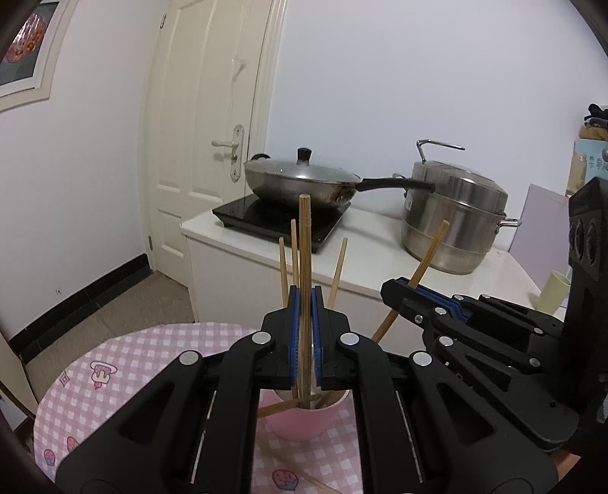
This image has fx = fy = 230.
Where along the depth axis is the pink checked tablecloth @ <125, 364>, counting from the camera?
a. 11.2 centimetres
b. 5.5 centimetres
c. 22.8 centimetres
d. 2.7 centimetres

c

What distance separates the white door @ <205, 125> from the camera?
a. 43.8 centimetres
b. 211.6 centimetres
c. 465.4 centimetres
d. 96.2 centimetres

d

Need depth of the upright chopstick @ <304, 243> from the camera.
a. 11.6 centimetres
b. 52.5 centimetres
c. 24.6 centimetres

a

Range to the pink cup @ <304, 421>?
a. 31.2 centimetres
b. 16.2 centimetres

b

How far from the camera would you say the spot at pixel <267, 239> is?
a. 100.5 centimetres
b. 52.6 centimetres

b

If I drew a straight line from the white door @ <205, 125> to the pink checked tablecloth @ <125, 364>, how long would it be?
a. 104.4 centimetres
b. 12.6 centimetres
c. 25.5 centimetres
d. 51.6 centimetres

a

What distance separates the lidded wok @ <300, 182> from the spot at pixel <171, 290>?
a. 36.3 centimetres
b. 69.3 centimetres
c. 132.2 centimetres

c

Less than 100 centimetres between the lens and the lidded wok @ <300, 182>?
a. Yes
b. No

a

